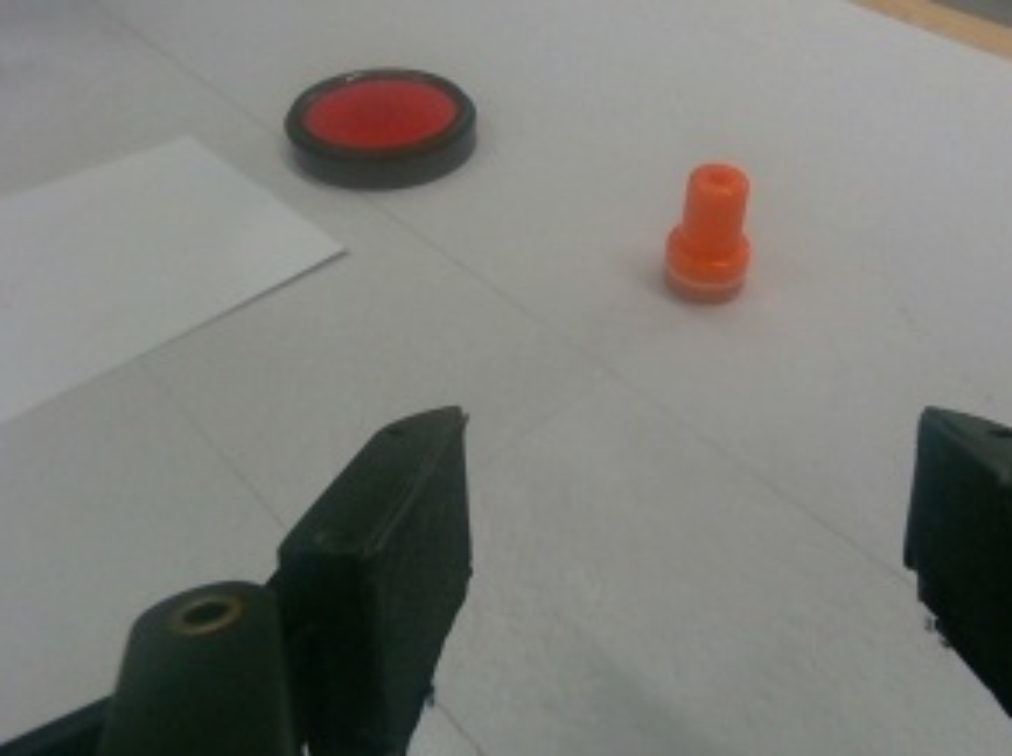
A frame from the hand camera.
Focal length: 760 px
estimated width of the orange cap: 0.02 m
